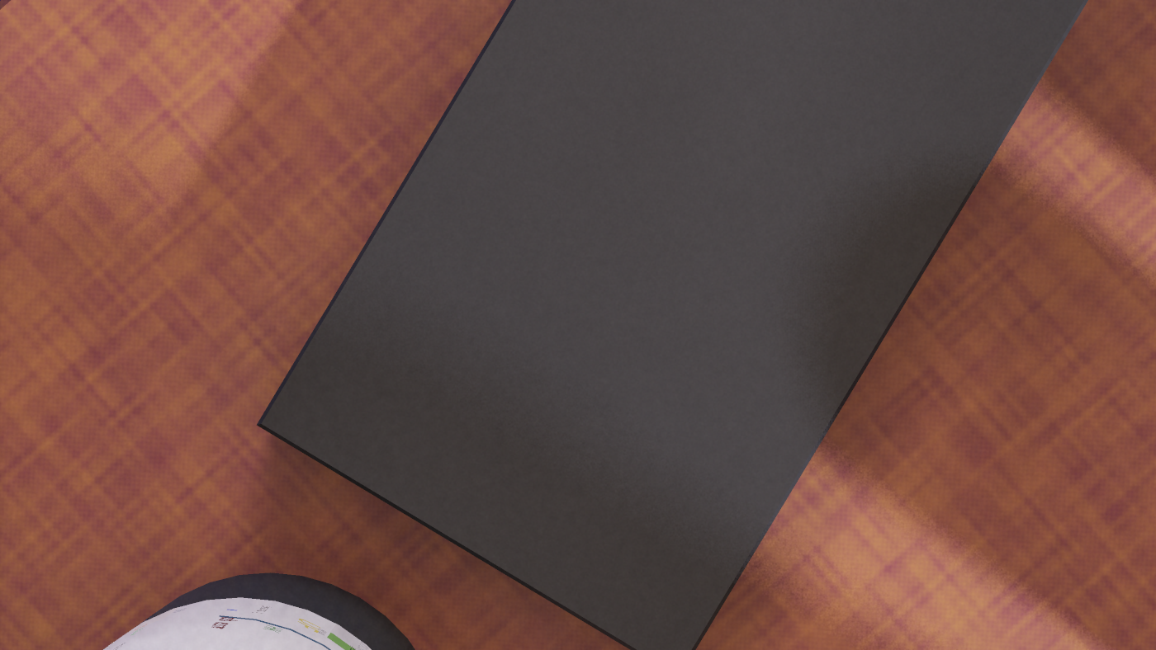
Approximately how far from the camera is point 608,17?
17.15 inches

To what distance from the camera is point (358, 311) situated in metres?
0.44

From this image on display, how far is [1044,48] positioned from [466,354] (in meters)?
0.13

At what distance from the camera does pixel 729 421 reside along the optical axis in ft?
1.43

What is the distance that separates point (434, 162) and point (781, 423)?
86mm

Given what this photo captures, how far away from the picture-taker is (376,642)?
43.4cm

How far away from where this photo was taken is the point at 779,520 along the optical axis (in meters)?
0.46

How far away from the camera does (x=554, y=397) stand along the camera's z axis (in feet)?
1.43

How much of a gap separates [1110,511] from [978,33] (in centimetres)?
10.6

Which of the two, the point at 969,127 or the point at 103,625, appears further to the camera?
the point at 103,625

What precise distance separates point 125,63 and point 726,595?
168 mm

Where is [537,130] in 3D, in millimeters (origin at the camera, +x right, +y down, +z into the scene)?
(-8, -39, 436)

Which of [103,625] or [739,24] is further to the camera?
[103,625]

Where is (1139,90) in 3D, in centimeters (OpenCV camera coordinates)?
(11.8, -4.9, 46.2)

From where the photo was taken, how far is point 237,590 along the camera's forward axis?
437 millimetres

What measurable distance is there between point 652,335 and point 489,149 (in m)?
0.05

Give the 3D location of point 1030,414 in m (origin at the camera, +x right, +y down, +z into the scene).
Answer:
(0.095, 0.019, 0.462)

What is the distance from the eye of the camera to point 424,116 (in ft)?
1.52

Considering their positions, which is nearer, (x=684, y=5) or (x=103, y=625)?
(x=684, y=5)

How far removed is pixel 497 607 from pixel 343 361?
6.6cm

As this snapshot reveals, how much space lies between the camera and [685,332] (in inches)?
17.17
